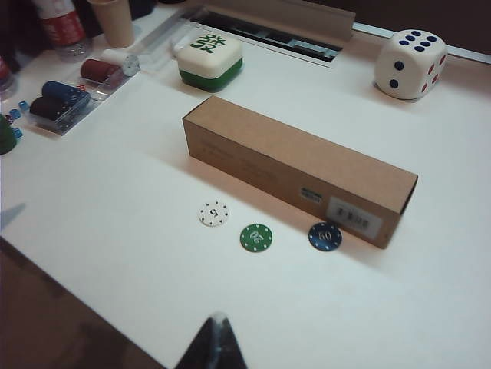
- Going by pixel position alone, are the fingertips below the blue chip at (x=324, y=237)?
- Yes.
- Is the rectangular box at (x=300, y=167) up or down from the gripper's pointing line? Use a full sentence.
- To aim directly at the rectangular box at (x=300, y=167), the end effector must shift, in its own frame, down.
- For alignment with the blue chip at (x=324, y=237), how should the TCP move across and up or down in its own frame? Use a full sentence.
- The in-plane displacement from the gripper axis to the blue chip at (x=324, y=237) amounts to 9.2 centimetres to the right and 18.7 centimetres down.
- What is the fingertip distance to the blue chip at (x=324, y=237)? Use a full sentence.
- The straight-line distance between the gripper tips and the blue chip at (x=324, y=237) is 33.2 centimetres.
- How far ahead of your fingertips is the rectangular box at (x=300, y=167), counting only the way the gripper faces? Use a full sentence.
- Along the gripper's pointing direction, the rectangular box at (x=300, y=167) lies ahead of the fingertips by 28.7 centimetres.
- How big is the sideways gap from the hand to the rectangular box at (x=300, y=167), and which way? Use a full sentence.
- Relative to the jaws, the side-to-side position of the rectangular box at (x=300, y=167) is 6.0 centimetres to the right.
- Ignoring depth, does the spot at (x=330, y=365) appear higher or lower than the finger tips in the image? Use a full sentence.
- The spot at (x=330, y=365) is lower in the image.
